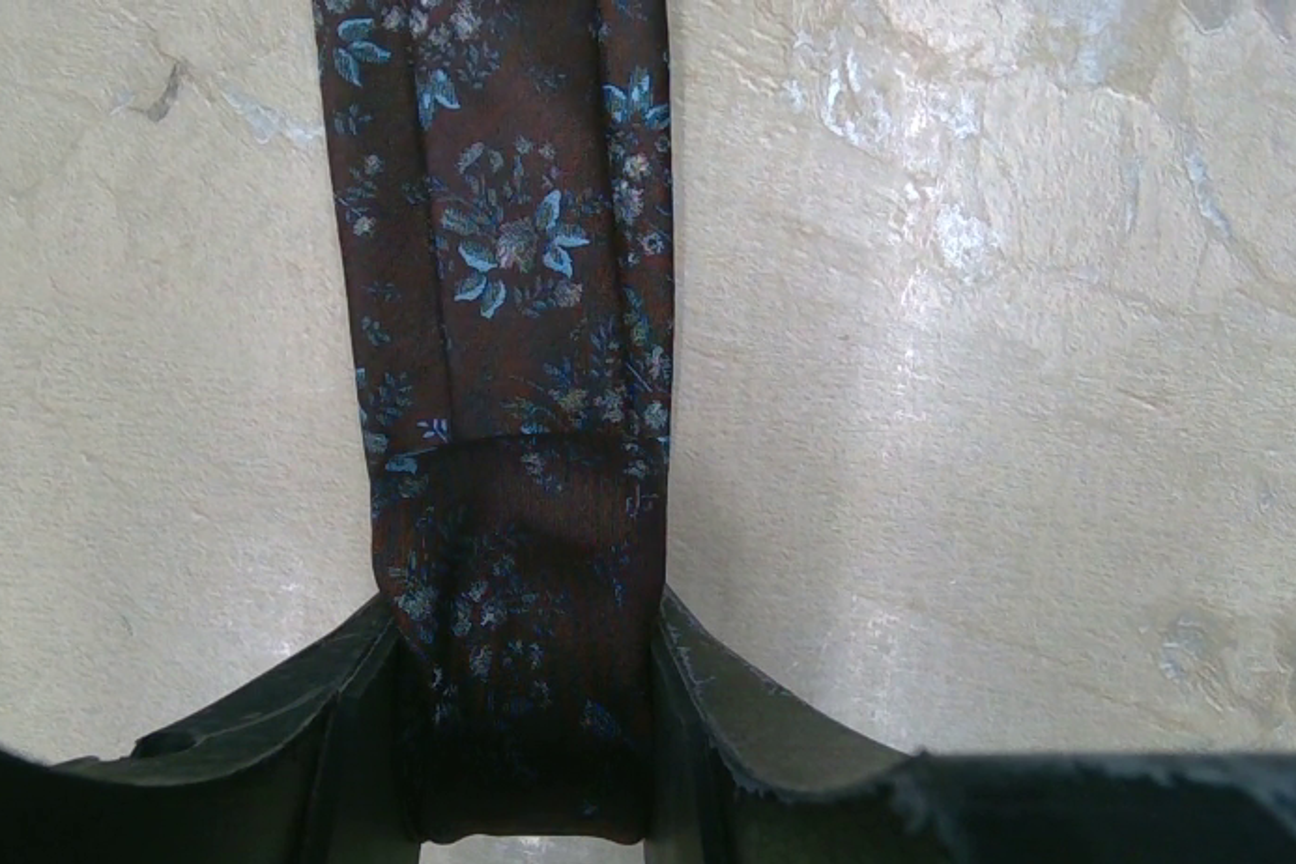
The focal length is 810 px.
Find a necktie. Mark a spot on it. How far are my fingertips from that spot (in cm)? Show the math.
Where the fingertips would meet: at (536, 585), depth ~ 14.8 cm
Necktie: at (498, 113), depth ~ 14.3 cm
Forward = object depth - fingertip depth = 14.3 - 14.8 = -0.5 cm
Right of the fingertips ~ -0.7 cm
Down from the fingertips ~ -8.5 cm
Total distance = sqrt(forward**2 + right**2 + down**2) = sqrt((-0.5)**2 + (-0.7)**2 + (-8.5)**2) = 8.5 cm
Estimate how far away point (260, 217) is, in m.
0.155
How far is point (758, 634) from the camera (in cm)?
15.7
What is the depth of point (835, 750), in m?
0.070
